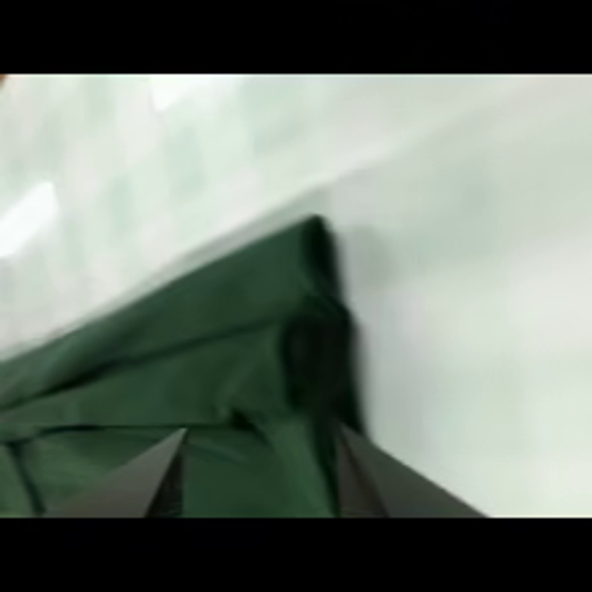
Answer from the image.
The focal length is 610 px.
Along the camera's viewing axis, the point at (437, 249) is 0.243 meters out.
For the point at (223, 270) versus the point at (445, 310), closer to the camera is the point at (445, 310).
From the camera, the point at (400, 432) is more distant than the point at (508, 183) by 0.059 meters.
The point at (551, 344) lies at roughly 0.217 meters from the camera.
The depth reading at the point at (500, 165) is 0.217 meters.
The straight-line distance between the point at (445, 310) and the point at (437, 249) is 0.025 meters.
